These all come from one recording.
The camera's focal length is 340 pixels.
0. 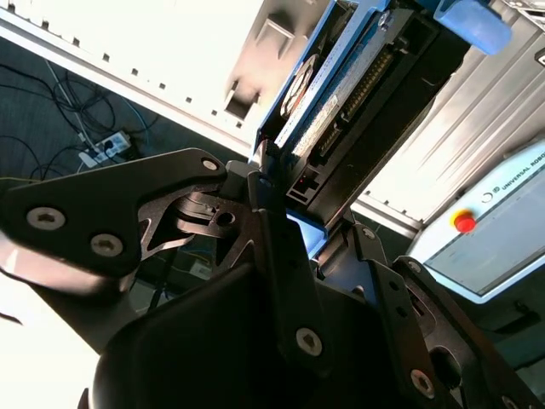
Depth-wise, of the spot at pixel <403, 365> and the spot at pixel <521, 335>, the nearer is the spot at pixel <403, 365>.
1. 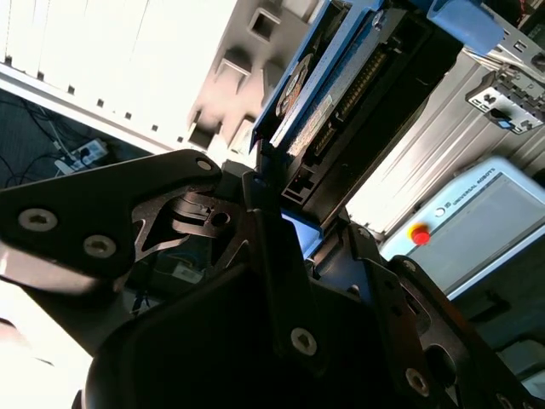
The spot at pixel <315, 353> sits 67 millimetres from the camera.
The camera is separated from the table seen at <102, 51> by 434 millimetres.
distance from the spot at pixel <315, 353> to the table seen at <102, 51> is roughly 488 millimetres
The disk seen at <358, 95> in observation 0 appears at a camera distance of 111 millimetres.
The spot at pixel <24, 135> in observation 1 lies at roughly 1342 millimetres from the camera.
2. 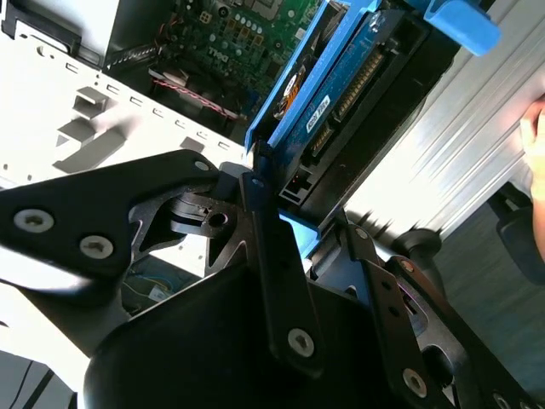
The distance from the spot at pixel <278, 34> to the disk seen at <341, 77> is 326 millimetres.
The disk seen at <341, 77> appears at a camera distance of 120 millimetres.
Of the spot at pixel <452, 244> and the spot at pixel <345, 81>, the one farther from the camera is the spot at pixel <452, 244>.
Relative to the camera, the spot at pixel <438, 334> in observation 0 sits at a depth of 108 millimetres.
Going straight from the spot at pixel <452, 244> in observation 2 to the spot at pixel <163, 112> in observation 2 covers 1554 millimetres.
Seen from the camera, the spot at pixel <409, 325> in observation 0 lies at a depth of 88 millimetres.
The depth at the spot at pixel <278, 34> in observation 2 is 405 millimetres.
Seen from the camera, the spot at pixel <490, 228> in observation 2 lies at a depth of 1458 millimetres.
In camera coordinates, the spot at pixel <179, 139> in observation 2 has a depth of 499 millimetres.
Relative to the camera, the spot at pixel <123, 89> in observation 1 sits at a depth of 464 millimetres.
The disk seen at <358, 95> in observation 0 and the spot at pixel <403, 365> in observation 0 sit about 80 millimetres from each other.
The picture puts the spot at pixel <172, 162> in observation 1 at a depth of 102 millimetres.
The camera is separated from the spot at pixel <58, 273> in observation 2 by 61 millimetres.
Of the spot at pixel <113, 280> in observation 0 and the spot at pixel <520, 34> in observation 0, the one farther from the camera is the spot at pixel <520, 34> in observation 0.
